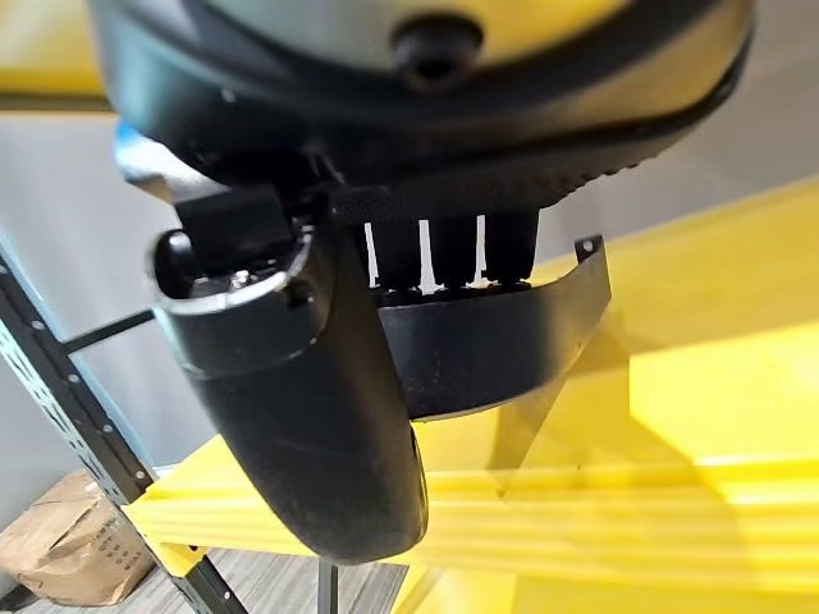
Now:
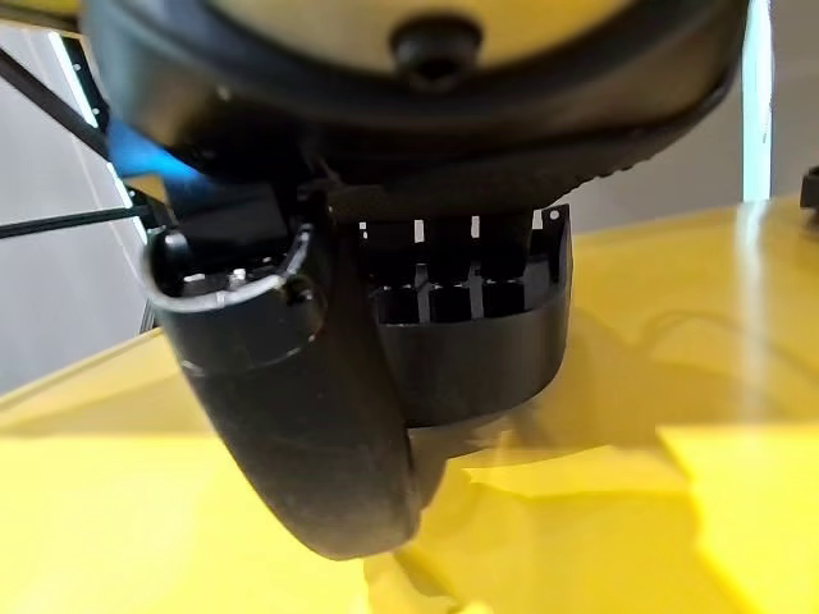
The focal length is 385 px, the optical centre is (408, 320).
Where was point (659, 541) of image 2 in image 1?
out of view
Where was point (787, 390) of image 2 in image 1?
out of view
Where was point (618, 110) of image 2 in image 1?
on the gripper
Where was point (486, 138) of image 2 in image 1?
on the gripper
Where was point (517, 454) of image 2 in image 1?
[787, 321]
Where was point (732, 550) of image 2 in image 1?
out of view
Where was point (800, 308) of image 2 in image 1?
out of view
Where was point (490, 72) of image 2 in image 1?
on the gripper
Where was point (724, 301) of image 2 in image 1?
out of view
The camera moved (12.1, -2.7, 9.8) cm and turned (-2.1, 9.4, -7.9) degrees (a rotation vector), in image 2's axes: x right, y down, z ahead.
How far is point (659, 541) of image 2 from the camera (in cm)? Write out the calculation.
Match in image 1: out of view, so can't triangulate
Depth ≈ 9.5 cm
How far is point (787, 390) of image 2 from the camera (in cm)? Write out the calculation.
Match in image 1: out of view, so can't triangulate
Depth ≈ 12.8 cm
